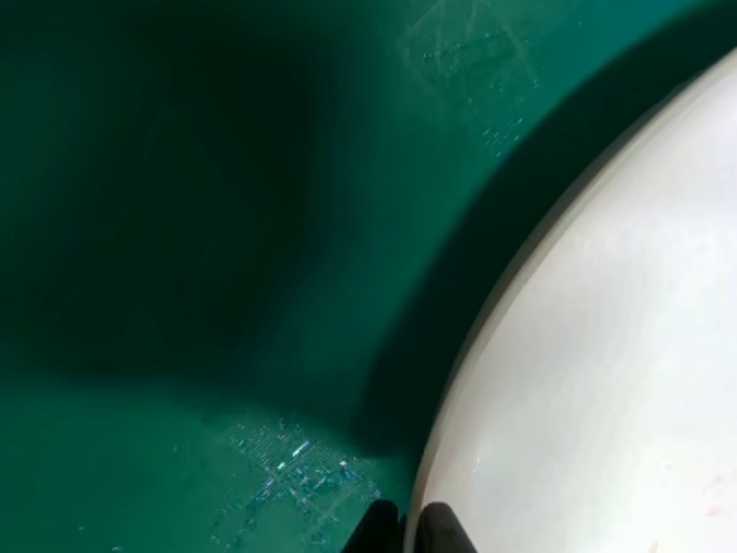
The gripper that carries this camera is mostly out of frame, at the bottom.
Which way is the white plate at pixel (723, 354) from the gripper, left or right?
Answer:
Right.
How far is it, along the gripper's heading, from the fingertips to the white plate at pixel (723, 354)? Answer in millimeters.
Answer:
Approx. 30 mm.
